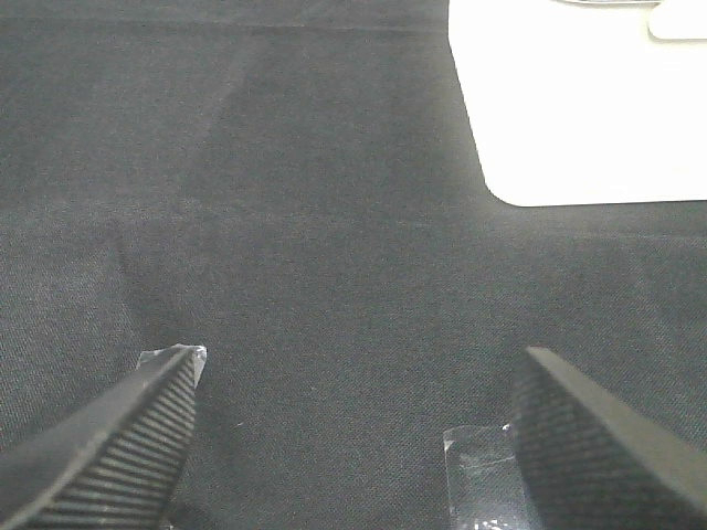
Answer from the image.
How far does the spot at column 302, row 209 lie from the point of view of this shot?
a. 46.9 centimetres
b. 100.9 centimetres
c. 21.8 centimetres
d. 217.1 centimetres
a. 46.9 centimetres

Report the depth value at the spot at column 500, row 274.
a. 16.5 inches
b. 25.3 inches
a. 16.5 inches

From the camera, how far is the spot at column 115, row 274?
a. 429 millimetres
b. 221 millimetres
a. 429 millimetres

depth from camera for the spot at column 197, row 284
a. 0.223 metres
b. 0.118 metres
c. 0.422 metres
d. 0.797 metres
c. 0.422 metres

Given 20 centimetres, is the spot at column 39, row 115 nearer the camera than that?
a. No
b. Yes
a. No

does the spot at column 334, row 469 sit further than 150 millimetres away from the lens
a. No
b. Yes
b. Yes

